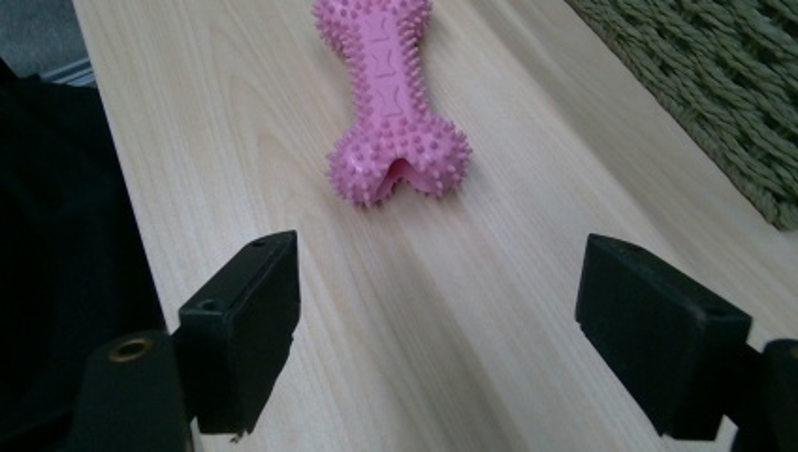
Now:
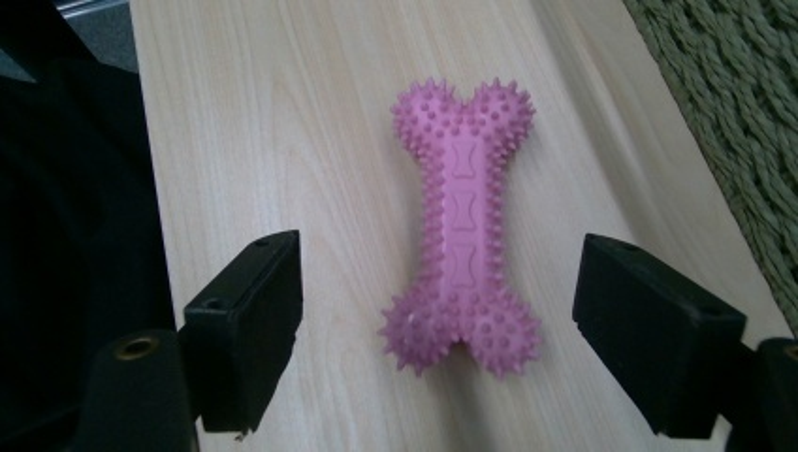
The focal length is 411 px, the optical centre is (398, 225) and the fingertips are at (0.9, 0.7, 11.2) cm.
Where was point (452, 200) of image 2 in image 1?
[372, 57]
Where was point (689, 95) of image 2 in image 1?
out of view
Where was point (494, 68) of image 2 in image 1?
out of view
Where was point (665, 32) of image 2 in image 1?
out of view
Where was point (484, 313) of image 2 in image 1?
[413, 130]
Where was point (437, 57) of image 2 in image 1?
out of view
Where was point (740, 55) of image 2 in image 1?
out of view
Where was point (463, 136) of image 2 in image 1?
[374, 13]
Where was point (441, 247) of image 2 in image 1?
[368, 92]
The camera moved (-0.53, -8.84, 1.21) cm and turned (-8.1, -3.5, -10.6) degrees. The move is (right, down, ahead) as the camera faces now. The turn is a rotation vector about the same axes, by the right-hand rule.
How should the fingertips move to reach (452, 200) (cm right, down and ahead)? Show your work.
Match in image 1: (372, 57)
Lens distortion: small
Without the rotation = (372, 57) rotated by (8.1, 3.5, 10.6) degrees = (435, -15)
Parallax in y = -15 - 200 = -215 px
Pixels from centre = -15 - 225 = -240 px
Depth = (focal length * move down - pixels from centre * move ahead) / parallax = (411 * (-8.84) - (-240) * 1.21) / (-215) = (-3633.24 - (-290.4)) / (-215) = -3342.84 / (-215) = 15.5 cm
Right of the camera = (x - centre x) * depth / focal length = (452 - 398) * 15.5 / 411 = 2.0 cm
Down from the camera = (y - centre y) * depth / focal length = (200 - 225) * 15.5 / 411 = -0.9 cm
Offset = (right, down, depth) - fingertips = (2.0, -0.9, 15.5) - (0.9, 0.7, 11.2) = (1.1, -1.6, 4.3) cm
Between the fingers? no
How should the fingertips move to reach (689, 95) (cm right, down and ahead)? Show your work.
Match in image 1: out of view, so can't triangulate
Depth by eye ≈ 17.6 cm
Right of the camera ≈ 12.6 cm
Down from the camera ≈ -5.7 cm
Offset = (right, down, depth) - fingertips = (12.6, -5.7, 17.6) - (0.9, 0.7, 11.2) = (11.7, -6.4, 6.4) cm
Between the fingers? no
